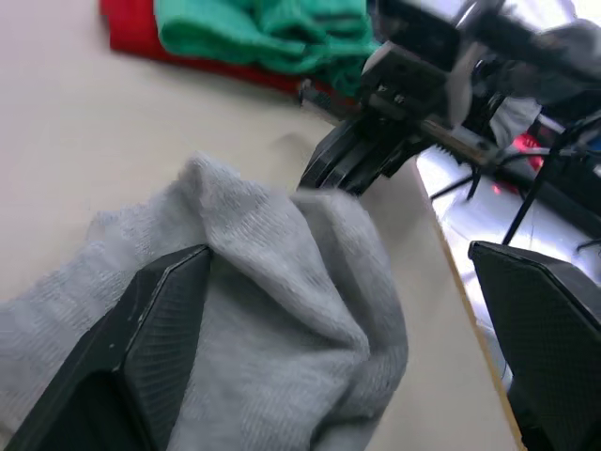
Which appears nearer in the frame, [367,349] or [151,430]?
[151,430]

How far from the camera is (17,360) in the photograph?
7.9 centimetres

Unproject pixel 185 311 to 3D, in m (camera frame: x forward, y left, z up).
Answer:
(0.079, 0.025, -0.019)

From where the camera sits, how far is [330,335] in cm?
8.9

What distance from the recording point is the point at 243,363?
0.297 ft

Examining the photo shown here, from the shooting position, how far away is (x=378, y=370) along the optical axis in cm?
9.3

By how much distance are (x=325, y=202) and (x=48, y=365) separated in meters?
0.08

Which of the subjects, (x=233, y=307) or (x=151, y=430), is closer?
(x=151, y=430)

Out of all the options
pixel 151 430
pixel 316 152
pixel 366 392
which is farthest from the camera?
pixel 316 152

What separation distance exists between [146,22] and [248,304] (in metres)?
0.23

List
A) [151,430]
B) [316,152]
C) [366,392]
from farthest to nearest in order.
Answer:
[316,152]
[366,392]
[151,430]

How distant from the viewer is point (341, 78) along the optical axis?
270 mm

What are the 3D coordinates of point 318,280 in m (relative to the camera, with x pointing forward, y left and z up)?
(0.096, -0.005, -0.015)

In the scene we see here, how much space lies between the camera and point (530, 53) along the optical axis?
150mm

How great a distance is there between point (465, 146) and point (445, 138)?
1.2 cm

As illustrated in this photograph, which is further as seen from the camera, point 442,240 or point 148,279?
point 442,240

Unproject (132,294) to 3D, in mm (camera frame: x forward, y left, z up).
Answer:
(69, 32, -13)

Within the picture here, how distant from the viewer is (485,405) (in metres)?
0.14

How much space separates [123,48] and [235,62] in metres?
0.07

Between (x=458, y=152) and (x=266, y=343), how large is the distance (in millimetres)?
169

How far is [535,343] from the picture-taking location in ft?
0.24

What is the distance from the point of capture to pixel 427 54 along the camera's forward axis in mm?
170

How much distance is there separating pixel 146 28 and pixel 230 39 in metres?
0.05
